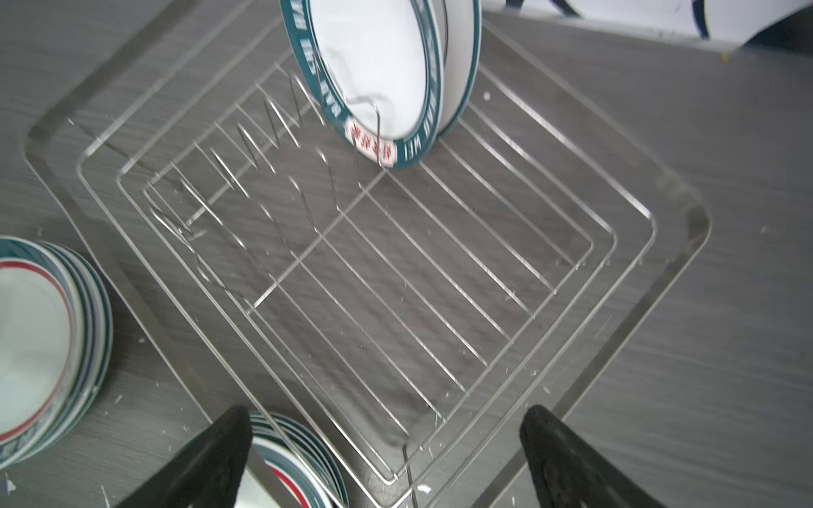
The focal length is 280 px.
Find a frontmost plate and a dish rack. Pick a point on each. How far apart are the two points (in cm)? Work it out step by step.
Frontmost plate: at (407, 145), depth ≈ 24.9 cm
Dish rack: at (396, 304), depth ≈ 29.5 cm
Difference across the image ≈ 13.7 cm
Depth difference = 29.5 - 24.9 = 4.6 cm
Distance = √(difference across the image² + depth difference²) = √(13.7² + 4.6²) = 14.5 cm
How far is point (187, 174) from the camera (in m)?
0.328
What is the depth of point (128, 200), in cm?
32.1
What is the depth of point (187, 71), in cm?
34.9
